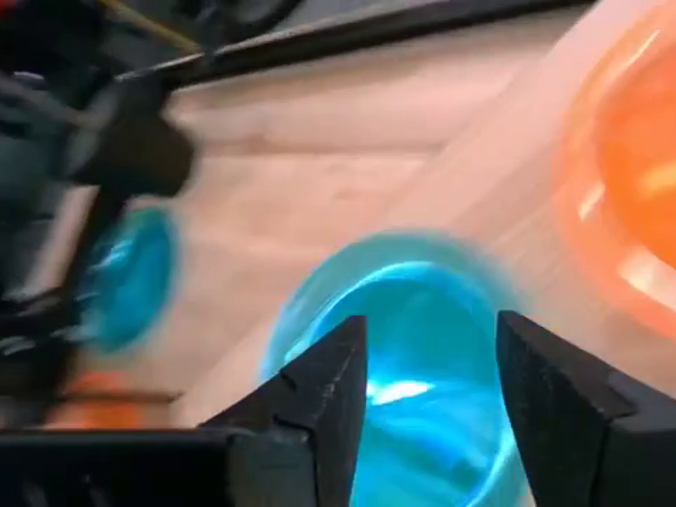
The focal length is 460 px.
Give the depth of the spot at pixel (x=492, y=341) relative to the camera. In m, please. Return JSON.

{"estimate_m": 0.205}

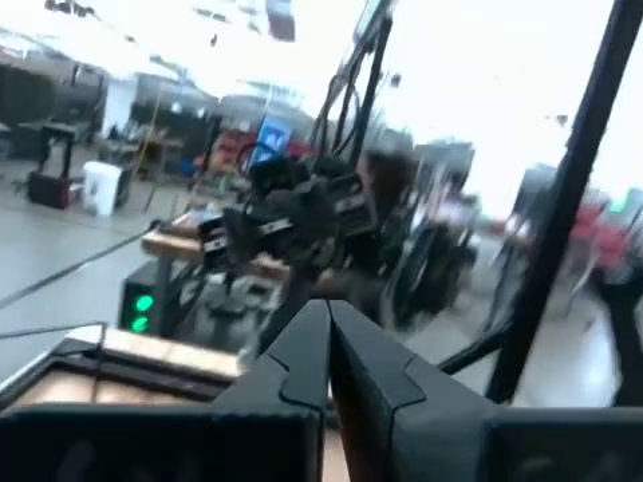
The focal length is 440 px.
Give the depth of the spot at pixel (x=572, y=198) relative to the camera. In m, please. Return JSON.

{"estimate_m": 0.675}

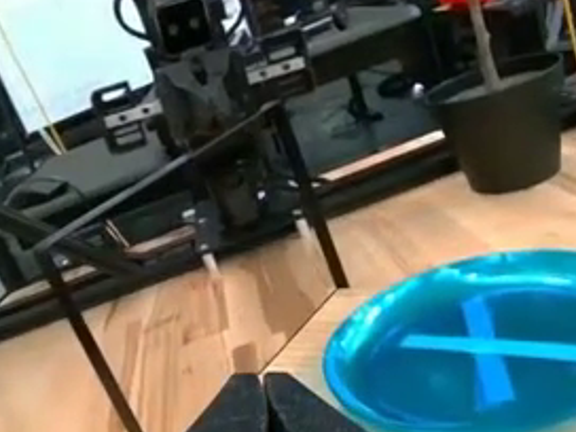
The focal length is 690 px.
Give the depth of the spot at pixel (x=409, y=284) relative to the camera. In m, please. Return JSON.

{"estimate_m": 0.419}

